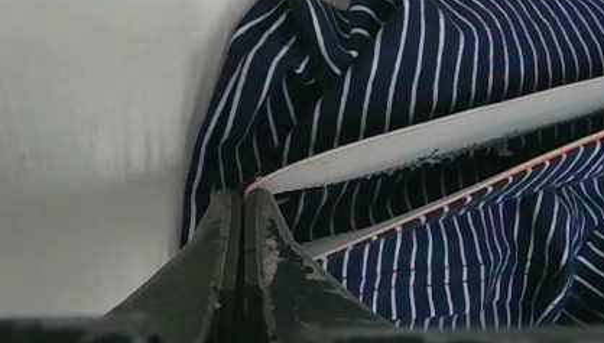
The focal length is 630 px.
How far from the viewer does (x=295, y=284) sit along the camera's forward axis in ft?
0.299

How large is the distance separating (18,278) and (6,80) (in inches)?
1.84

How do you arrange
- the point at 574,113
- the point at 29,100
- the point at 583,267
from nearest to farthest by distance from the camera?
1. the point at 29,100
2. the point at 574,113
3. the point at 583,267

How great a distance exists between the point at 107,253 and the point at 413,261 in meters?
0.097

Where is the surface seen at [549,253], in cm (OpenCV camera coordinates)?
(8.8, 2.9, 23.4)

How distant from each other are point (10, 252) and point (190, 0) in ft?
0.254

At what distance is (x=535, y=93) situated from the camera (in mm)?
208

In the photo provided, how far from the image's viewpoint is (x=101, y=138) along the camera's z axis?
0.499 feet

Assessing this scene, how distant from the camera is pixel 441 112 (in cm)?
20.0

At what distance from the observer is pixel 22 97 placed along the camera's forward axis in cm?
14.2

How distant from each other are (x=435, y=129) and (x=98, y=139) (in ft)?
0.315

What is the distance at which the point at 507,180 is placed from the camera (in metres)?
0.211

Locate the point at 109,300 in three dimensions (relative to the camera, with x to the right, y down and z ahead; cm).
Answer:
(-4.9, 3.2, 15.6)

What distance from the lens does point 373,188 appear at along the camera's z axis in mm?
193

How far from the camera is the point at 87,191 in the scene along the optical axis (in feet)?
0.497

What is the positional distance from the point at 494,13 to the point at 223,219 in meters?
0.132

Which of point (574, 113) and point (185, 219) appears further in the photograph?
point (574, 113)

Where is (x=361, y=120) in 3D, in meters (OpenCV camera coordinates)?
(0.017, -0.015, 0.185)

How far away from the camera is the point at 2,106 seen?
5.49 inches

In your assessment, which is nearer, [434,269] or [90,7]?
[90,7]

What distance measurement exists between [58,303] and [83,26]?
68 millimetres

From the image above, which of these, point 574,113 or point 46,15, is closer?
point 46,15

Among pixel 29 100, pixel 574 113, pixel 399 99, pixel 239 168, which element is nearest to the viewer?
pixel 29 100
